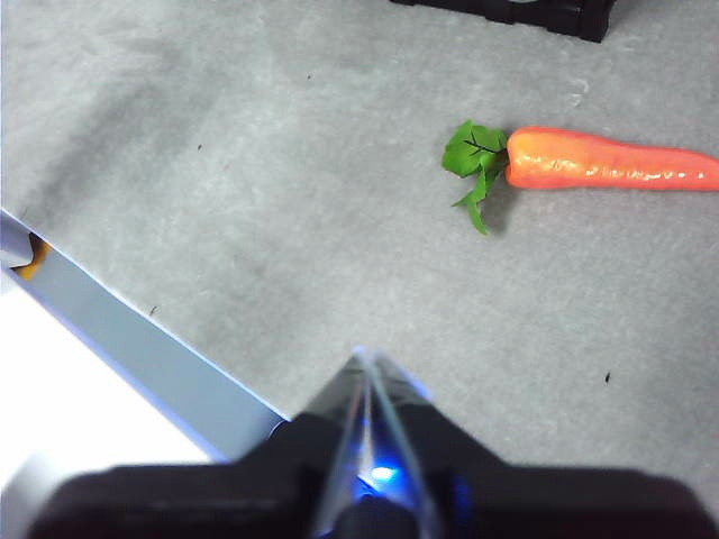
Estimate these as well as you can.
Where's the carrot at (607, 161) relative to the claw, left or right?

right

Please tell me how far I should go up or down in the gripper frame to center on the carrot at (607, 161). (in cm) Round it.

2 centimeters up

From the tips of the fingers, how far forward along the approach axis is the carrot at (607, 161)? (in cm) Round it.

20 centimeters

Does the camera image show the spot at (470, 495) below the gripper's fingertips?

yes

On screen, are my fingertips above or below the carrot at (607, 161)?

below

